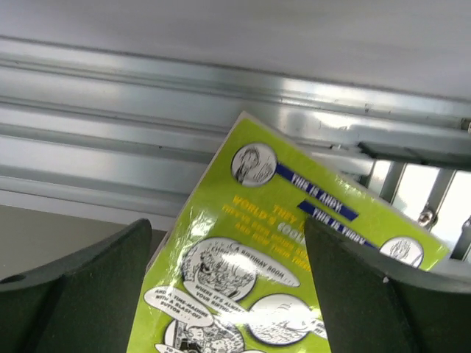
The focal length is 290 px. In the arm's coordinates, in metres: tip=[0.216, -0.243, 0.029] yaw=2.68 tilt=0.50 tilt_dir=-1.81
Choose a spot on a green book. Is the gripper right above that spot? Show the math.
Green book: pixel (228, 287)
Spot straight below the gripper: (228, 218)
Error right in the image ~ 0.001 m
Error up in the image ~ -0.038 m
Image right, in the arm's axes = (cos(yaw), sin(yaw)) = (cos(2.68), sin(2.68)) = (-0.895, 0.445)
Image up, in the arm's axes = (-sin(yaw), cos(yaw)) = (-0.445, -0.895)
Move = error right * image right + error up * image up = 0.001 * (-0.895, 0.445) + (-0.038) * (-0.445, -0.895) = (0.016, 0.034) m
Target = tip + move = (0.216, -0.243) + (0.016, 0.034) = (0.232, -0.209) m
Length of the move = sqrt(0.016**2 + 0.034**2) = 0.038 m
Lined up (within 0.02 m)? 0.038 >= 0.02, so no
